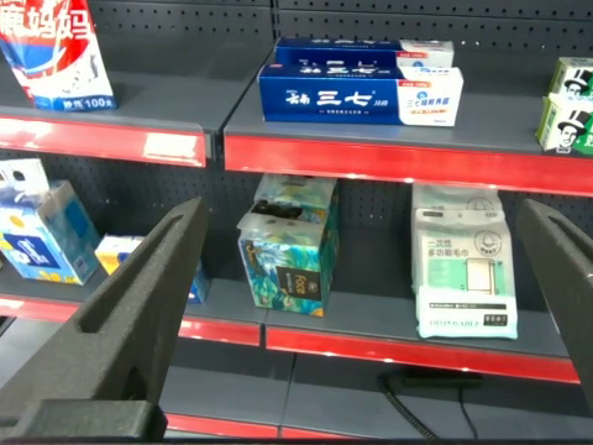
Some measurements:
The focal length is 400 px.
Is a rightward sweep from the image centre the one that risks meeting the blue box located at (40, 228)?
no
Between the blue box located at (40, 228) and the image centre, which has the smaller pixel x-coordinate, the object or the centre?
the object
